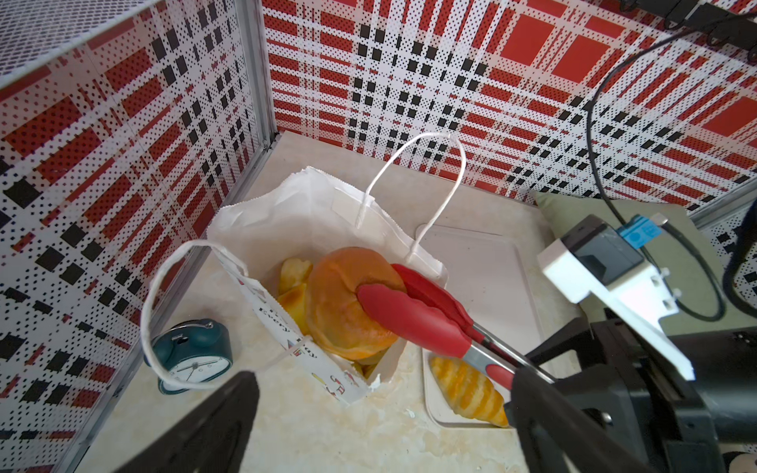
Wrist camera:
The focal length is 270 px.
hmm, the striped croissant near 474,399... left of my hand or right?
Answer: Looks like right.
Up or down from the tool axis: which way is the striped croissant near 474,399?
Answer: In the gripper's own frame, pointing straight at the striped croissant near 474,399 requires the gripper to move down.
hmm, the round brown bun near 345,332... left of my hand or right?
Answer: Looks like left.
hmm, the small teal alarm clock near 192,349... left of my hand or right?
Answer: Looks like left.
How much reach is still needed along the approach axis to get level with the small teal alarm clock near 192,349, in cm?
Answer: Roughly 18.1 centimeters.
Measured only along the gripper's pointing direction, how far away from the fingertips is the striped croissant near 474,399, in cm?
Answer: Close to 20.0 centimeters.
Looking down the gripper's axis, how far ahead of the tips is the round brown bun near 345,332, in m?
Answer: 0.091 meters in the pointing direction.
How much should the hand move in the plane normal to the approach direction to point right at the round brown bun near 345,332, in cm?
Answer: The sideways and vertical offset from the gripper's axis to the round brown bun near 345,332 is 2.9 centimeters to the left and 7.1 centimeters down.
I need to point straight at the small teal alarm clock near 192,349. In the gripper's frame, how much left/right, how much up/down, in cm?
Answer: Move 24.6 centimeters to the left and 19.2 centimeters down.
